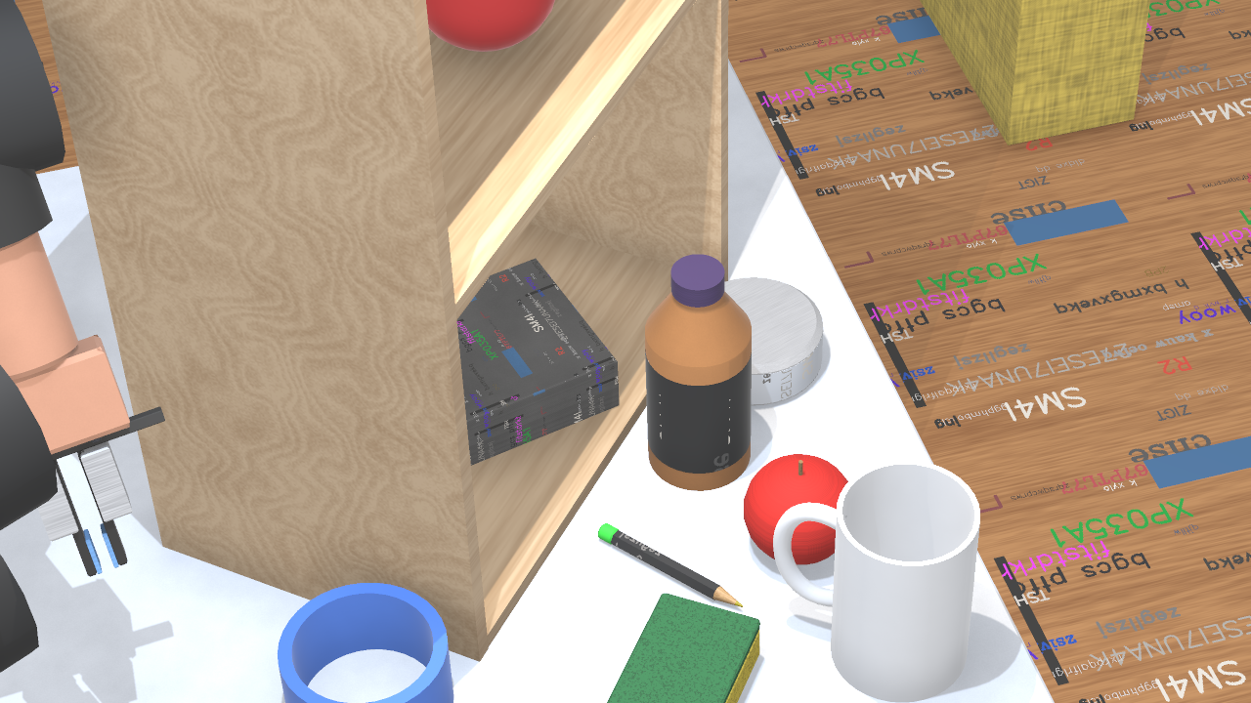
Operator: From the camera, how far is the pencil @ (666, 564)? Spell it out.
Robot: One hundred fifty-one centimetres
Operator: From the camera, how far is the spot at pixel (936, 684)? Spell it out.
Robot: One hundred forty-five centimetres
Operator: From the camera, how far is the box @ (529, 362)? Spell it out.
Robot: One hundred fifty-eight centimetres
